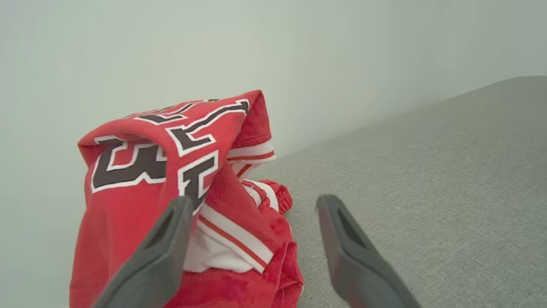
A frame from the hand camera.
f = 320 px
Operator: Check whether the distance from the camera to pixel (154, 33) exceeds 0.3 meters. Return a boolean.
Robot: True
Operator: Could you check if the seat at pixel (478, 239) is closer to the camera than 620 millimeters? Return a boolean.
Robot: True
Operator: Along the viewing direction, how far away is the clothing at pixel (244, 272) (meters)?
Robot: 0.20
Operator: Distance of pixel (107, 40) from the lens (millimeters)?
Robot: 461
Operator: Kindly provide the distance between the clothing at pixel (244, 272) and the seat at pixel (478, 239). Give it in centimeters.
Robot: 22
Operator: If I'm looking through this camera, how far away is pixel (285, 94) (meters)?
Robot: 0.64
